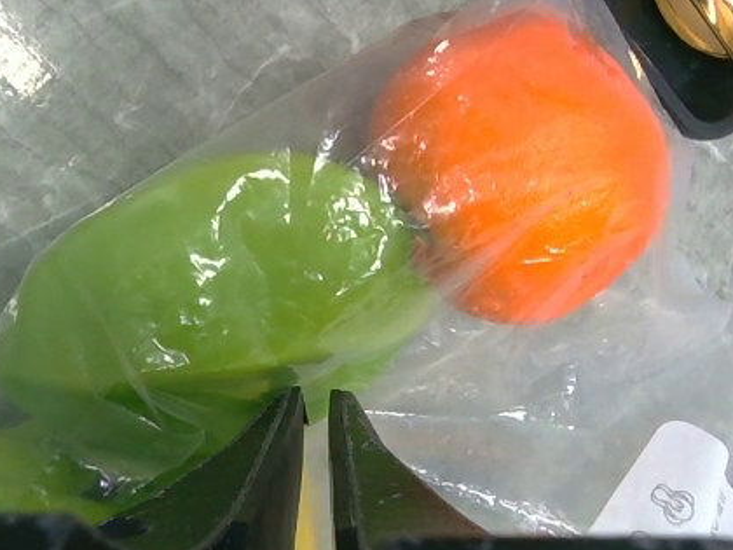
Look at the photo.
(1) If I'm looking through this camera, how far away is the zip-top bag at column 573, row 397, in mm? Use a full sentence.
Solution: The zip-top bag at column 573, row 397 lies at roughly 271 millimetres from the camera.
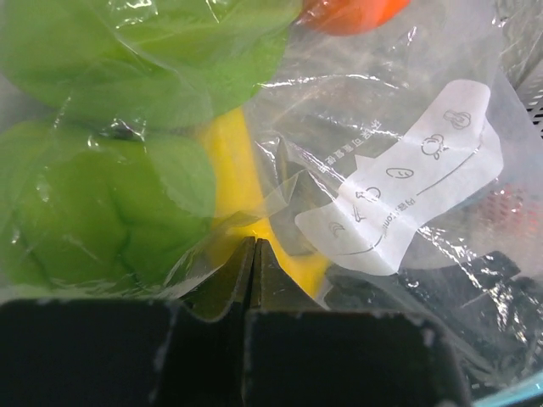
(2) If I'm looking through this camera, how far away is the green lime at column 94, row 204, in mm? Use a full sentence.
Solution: The green lime at column 94, row 204 lies at roughly 112 millimetres from the camera.
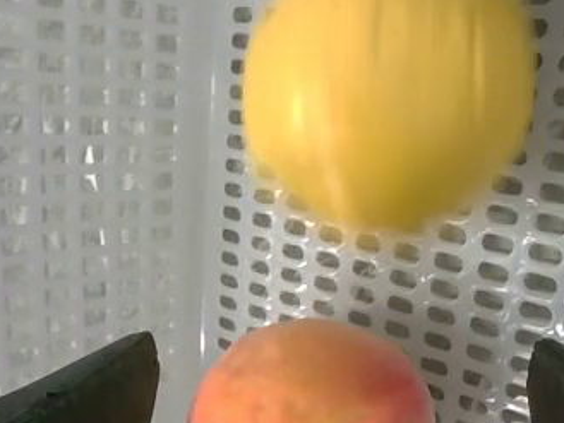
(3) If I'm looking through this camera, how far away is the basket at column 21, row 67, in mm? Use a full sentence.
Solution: The basket at column 21, row 67 lies at roughly 235 millimetres from the camera.
